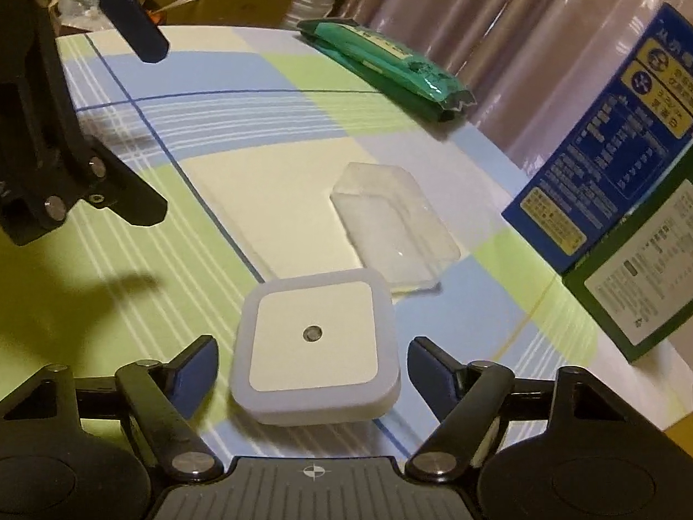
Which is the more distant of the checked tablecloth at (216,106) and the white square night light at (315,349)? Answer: checked tablecloth
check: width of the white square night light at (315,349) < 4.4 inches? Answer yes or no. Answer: yes
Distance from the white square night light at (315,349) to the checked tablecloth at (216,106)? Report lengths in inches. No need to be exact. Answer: 9
